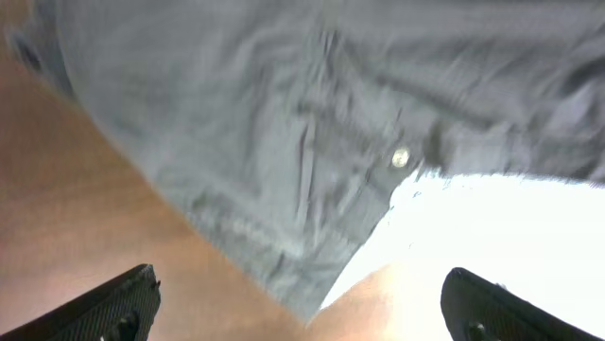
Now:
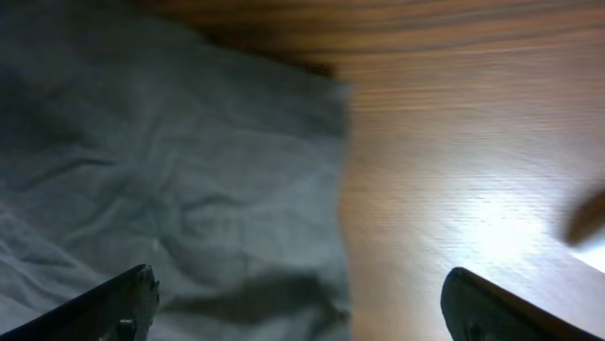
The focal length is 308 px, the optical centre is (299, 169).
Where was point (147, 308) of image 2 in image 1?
on the gripper
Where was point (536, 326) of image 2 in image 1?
on the gripper
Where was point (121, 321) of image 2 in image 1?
on the gripper
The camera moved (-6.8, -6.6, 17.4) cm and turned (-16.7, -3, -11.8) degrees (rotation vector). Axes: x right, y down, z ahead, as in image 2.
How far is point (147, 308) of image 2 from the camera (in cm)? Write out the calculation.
Match in image 1: it moves with the camera, so can't triangulate
Depth: about 9.0 cm
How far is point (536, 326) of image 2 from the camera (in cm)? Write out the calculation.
Match in image 1: it moves with the camera, so can't triangulate
Depth: about 6.0 cm
